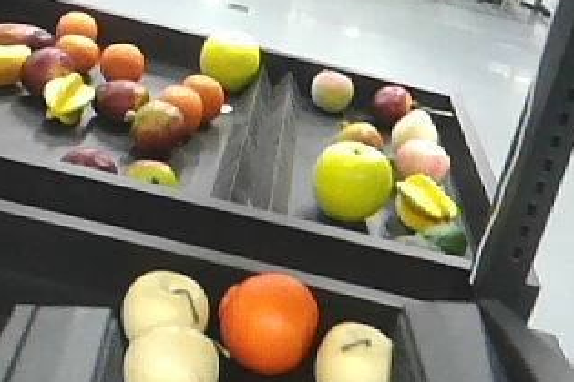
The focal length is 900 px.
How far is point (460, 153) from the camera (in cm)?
142.5
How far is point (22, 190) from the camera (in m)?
1.021
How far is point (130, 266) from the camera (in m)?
0.920
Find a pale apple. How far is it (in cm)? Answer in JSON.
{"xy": [354, 359], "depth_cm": 80.3}
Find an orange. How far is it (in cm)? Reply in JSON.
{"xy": [268, 313], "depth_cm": 82.7}
